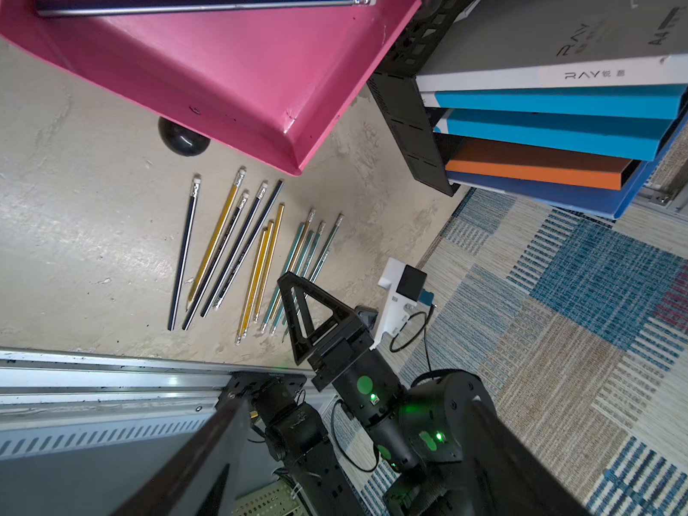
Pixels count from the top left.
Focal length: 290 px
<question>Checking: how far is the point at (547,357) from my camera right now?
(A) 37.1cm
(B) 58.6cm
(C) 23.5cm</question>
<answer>B</answer>
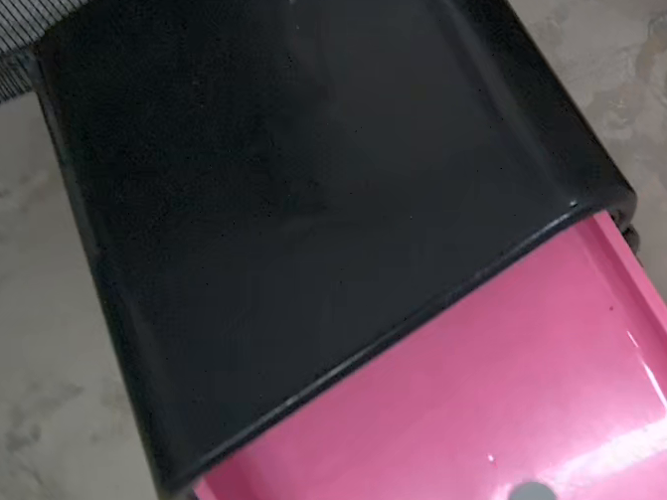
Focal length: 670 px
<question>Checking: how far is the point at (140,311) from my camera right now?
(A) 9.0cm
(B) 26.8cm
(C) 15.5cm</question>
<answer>B</answer>
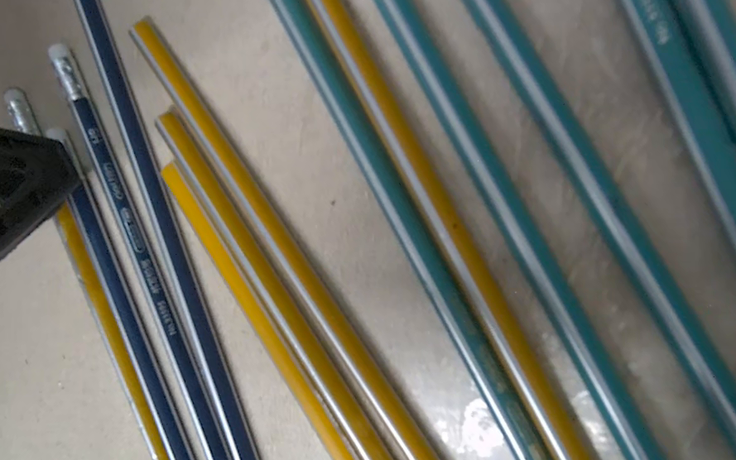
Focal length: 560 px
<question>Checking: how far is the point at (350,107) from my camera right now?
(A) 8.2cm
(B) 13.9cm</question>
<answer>B</answer>
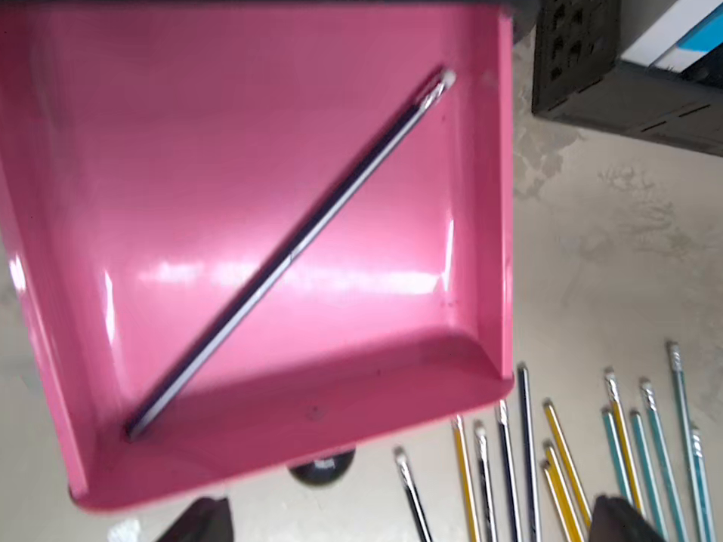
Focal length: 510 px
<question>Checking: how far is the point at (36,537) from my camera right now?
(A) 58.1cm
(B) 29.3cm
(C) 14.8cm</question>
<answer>B</answer>
